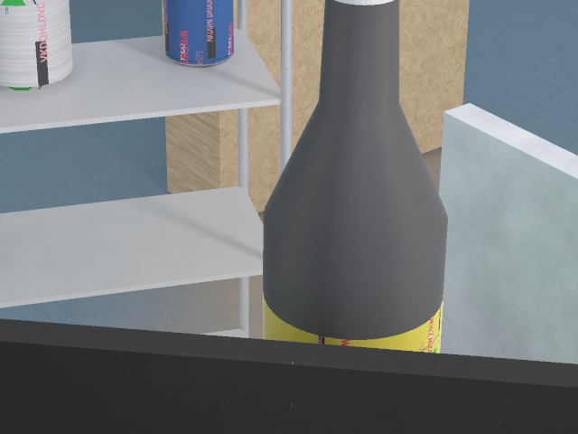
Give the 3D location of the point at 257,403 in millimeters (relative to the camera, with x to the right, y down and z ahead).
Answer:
(-10, 60, 516)

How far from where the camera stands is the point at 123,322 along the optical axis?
2.48m

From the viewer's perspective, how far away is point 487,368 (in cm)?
50.6

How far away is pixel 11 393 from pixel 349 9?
0.19m

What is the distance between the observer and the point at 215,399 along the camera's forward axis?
1.696 ft

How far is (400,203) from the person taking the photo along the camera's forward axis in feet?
2.07

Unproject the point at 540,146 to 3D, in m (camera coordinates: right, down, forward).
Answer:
(0.137, -0.039, 0.878)

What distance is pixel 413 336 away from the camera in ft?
2.15

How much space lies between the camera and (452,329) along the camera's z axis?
96.9 cm

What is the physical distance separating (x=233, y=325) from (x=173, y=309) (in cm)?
10.5

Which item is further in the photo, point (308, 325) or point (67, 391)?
point (308, 325)

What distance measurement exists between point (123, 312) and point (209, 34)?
1054 mm

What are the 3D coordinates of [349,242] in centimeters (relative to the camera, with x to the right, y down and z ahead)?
(2.3, 1.0, 62.9)

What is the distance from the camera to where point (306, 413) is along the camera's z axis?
1.690 feet

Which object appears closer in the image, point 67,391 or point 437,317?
point 67,391

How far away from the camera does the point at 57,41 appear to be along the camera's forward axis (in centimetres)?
147.8

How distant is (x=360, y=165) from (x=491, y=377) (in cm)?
14.7

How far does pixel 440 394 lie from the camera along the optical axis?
0.51 meters

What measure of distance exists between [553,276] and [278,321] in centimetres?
26.5

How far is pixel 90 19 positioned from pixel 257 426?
3.12m
